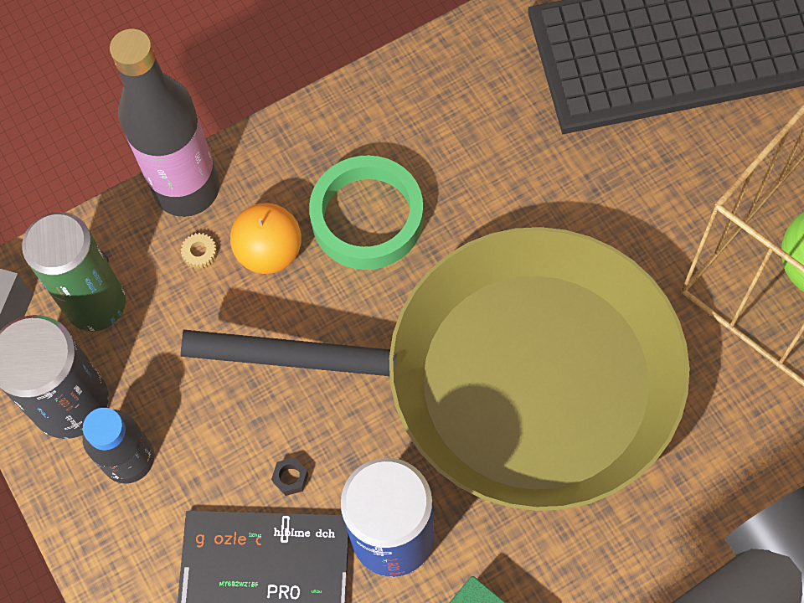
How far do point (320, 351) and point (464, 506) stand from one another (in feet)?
0.559

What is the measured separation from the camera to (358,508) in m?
1.009

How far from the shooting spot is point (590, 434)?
3.758 ft

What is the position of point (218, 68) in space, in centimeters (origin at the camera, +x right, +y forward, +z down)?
(-29.7, 226.8, -37.7)

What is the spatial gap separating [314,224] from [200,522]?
26.9cm

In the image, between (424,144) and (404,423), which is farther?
(424,144)

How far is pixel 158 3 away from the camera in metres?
2.318

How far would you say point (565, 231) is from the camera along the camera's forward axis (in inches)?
45.97

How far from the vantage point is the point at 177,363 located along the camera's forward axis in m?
1.185

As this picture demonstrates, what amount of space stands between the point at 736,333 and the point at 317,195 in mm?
373

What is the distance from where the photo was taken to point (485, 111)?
1263mm

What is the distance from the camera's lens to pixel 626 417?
45.26 inches

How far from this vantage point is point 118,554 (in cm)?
112.7

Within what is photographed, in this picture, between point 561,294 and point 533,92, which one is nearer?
point 561,294

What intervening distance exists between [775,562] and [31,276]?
0.726m

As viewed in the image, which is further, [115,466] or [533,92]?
[533,92]

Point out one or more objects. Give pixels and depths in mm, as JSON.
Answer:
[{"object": "can", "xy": [49, 375], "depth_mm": 1055}]

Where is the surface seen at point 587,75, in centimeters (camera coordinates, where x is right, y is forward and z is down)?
(16.6, 125.7, -20.2)
